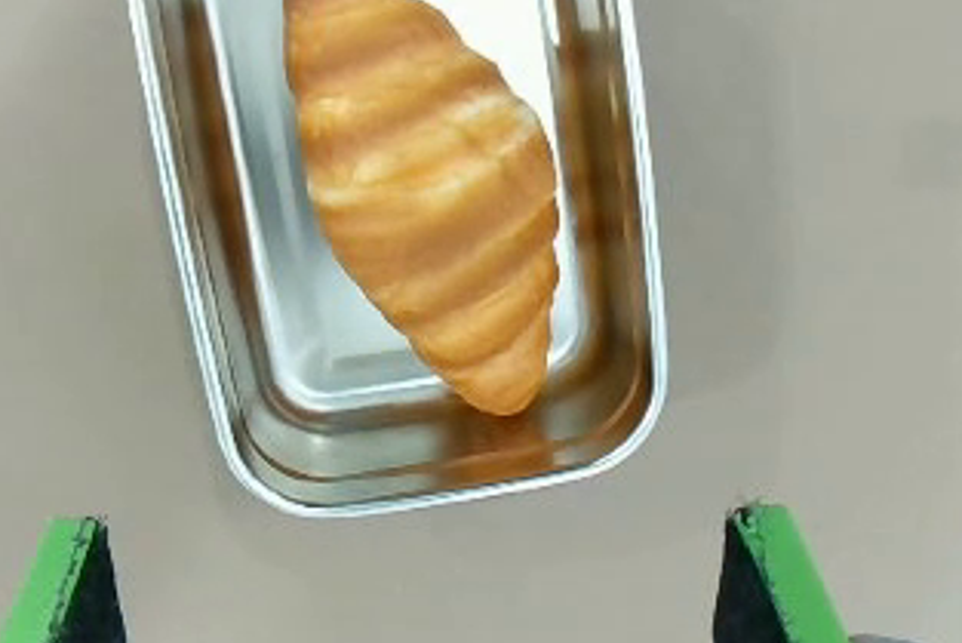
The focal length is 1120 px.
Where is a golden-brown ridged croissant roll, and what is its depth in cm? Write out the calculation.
Position in the image: (431, 179)
Edges: (284, 8), (548, 320)
Span in the image = √((548 − 284)² + (320 − 8)²) = 409 px
Actual span ≈ 11.7 cm
Depth = focal length × actual span / span in the image = 1120 × 11.7 / 409 = 32.0 cm
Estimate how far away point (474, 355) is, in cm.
31.9
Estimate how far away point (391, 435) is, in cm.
35.2
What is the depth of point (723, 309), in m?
0.355
